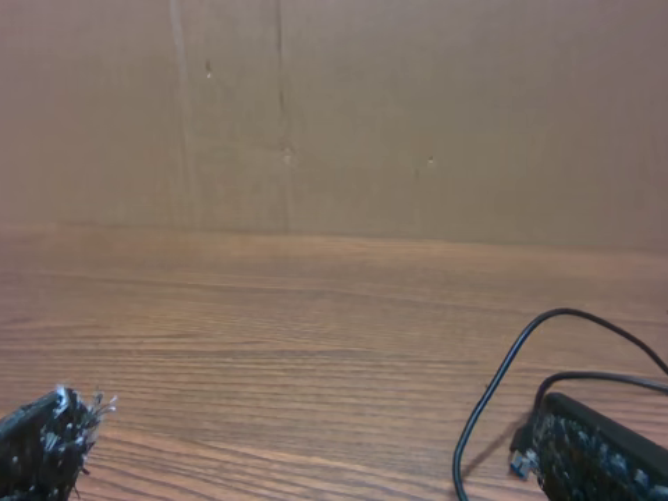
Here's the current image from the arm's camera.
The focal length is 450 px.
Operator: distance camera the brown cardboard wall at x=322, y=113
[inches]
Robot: 23.2 inches
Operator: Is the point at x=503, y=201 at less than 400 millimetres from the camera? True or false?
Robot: False
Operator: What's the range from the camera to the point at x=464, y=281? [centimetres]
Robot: 52.7 centimetres
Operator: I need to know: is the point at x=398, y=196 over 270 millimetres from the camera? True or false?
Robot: True
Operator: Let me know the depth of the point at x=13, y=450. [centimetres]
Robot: 6.9 centimetres
